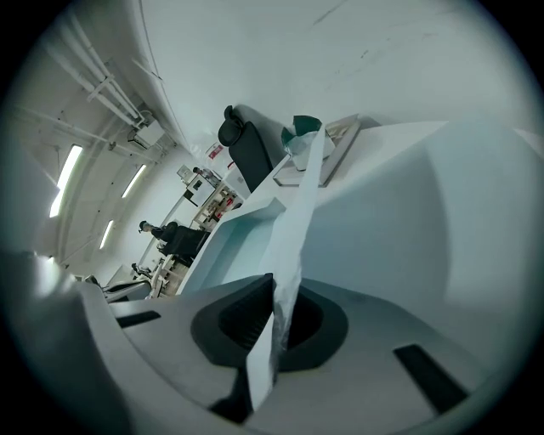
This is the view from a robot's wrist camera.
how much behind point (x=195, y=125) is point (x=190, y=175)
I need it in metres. about 3.52 meters
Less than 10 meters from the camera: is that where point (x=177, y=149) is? yes
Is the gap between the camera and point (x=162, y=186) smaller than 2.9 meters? no
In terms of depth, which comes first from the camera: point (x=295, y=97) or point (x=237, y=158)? point (x=295, y=97)
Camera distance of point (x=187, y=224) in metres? about 5.39 meters
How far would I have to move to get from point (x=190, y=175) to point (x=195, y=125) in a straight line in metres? about 4.36 meters
